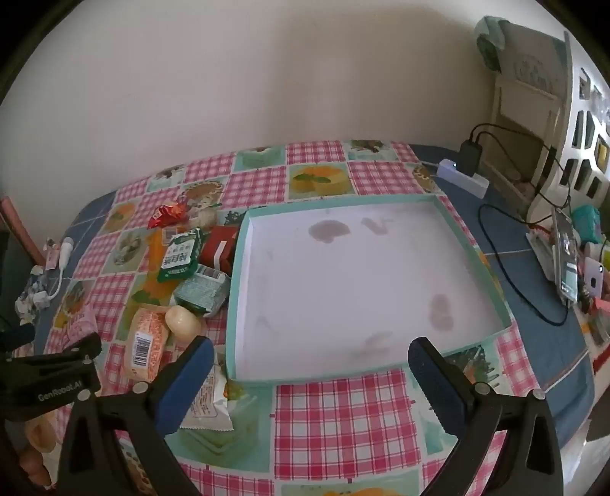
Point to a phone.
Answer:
(568, 263)

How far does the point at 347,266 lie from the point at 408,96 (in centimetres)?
47.9

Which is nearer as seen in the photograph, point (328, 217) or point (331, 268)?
point (331, 268)

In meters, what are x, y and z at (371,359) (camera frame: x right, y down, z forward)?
(0.059, 0.085, 0.203)

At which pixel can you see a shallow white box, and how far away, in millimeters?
(489, 284), 215 millimeters

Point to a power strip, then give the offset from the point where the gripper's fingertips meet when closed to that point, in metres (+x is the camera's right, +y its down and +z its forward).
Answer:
(463, 177), offset (0.303, -0.216, 0.234)

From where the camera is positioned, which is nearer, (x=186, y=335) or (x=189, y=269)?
(x=186, y=335)

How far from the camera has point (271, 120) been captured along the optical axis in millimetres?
464

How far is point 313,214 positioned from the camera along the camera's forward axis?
1.071 ft

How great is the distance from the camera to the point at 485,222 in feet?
1.028

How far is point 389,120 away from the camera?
465mm

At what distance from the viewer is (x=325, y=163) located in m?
0.436

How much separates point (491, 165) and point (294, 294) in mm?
614

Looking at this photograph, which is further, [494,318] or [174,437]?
[494,318]

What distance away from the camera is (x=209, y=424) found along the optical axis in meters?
0.165

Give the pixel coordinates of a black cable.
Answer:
(511, 282)

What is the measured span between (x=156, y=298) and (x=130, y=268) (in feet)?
0.360

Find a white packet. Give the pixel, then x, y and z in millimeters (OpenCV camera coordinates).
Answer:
(210, 401), at (-87, 116, 170)

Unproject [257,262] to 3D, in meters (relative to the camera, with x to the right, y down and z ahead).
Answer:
(-0.064, -0.008, 0.289)

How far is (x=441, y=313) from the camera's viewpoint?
0.736 ft

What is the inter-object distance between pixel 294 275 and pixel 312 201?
0.111 m

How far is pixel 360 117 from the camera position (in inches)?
18.26
